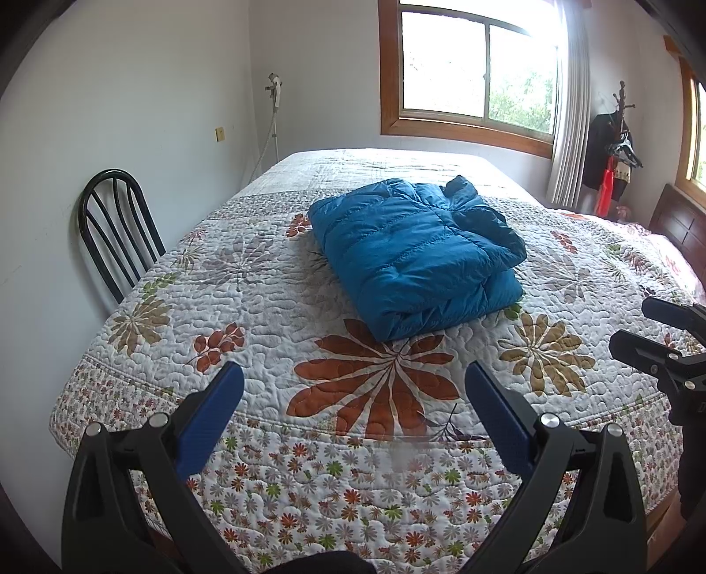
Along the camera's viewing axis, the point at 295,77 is 1.47 m out.
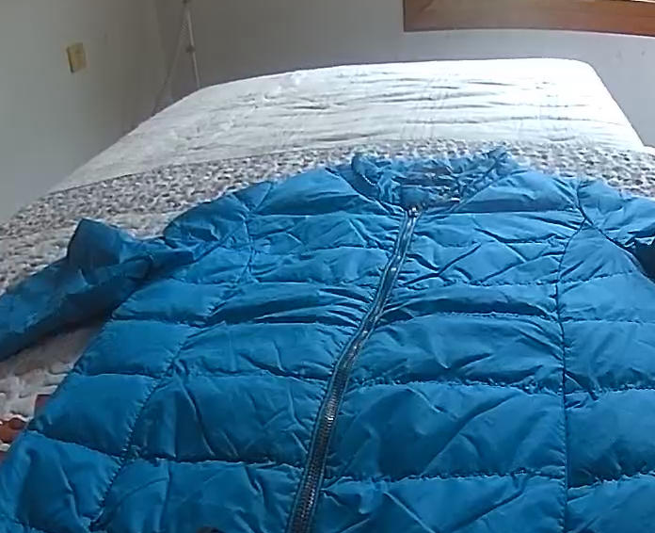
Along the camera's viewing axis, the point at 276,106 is 1.12 m out.
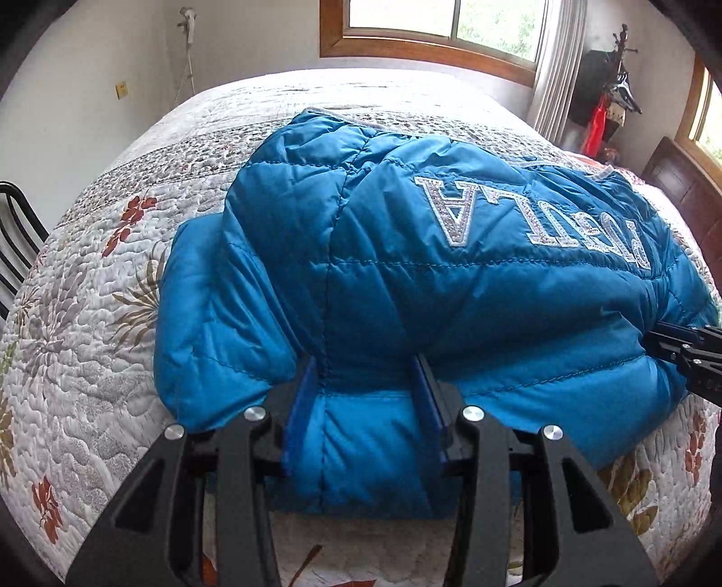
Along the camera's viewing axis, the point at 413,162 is 0.15 m out.
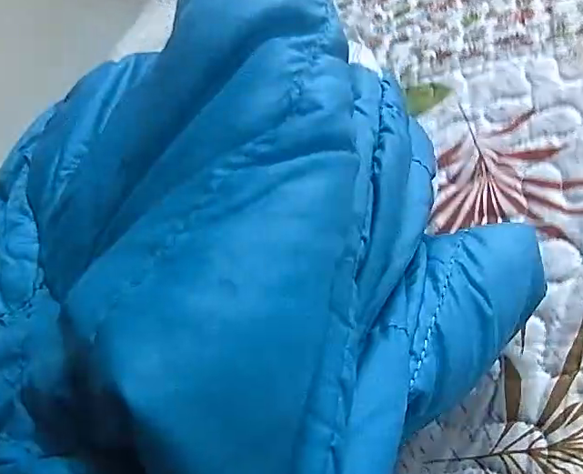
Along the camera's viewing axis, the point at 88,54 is 1.39 m out.
